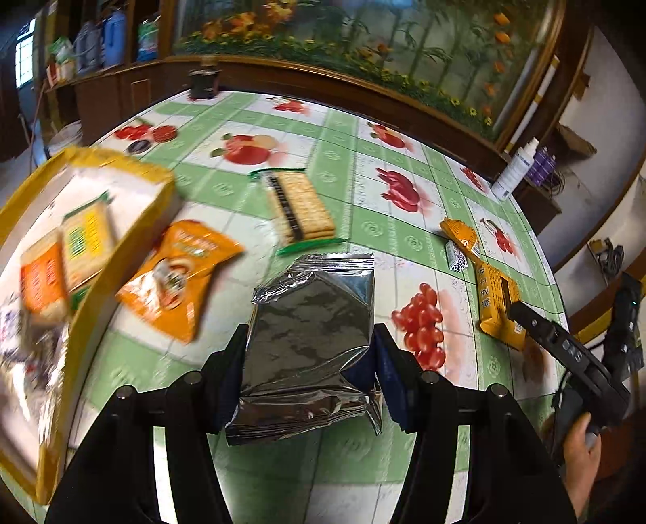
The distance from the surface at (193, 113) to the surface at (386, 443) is 0.485 m.
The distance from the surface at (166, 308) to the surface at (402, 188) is 0.305 m.
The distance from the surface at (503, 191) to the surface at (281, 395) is 0.584 m.
